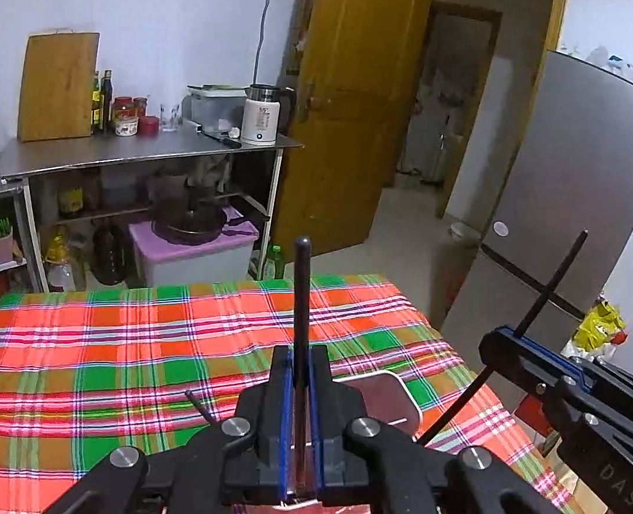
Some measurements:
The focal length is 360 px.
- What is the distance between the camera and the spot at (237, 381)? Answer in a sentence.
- I'd say 427 millimetres.
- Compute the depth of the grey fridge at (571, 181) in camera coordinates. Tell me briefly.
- Maybe 936 millimetres.
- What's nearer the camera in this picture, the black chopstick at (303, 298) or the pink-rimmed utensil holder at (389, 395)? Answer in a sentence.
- The black chopstick is the nearer one.
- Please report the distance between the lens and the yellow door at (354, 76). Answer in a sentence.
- It's 1625 millimetres away.
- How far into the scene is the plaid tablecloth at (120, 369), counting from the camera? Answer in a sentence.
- It's 400 millimetres away.
